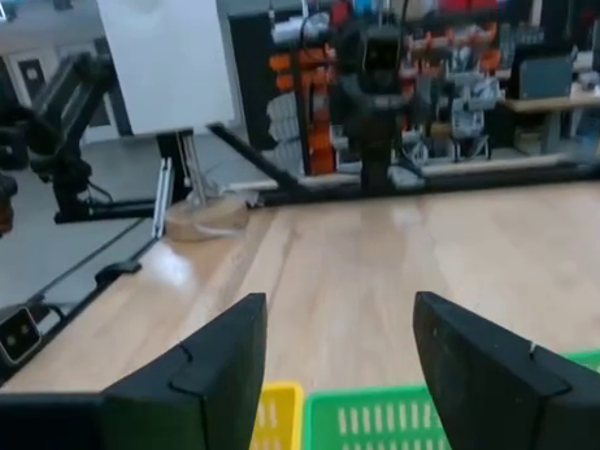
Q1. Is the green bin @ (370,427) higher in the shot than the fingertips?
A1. no

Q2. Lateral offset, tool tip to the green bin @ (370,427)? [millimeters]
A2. right: 31

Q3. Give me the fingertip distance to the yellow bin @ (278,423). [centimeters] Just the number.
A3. 17.6

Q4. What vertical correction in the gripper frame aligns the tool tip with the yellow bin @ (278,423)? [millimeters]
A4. down: 141

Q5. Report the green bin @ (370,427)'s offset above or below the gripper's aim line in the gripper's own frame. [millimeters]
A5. down: 131

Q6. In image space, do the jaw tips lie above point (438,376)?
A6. yes

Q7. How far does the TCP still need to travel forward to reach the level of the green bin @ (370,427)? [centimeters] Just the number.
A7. 9.1

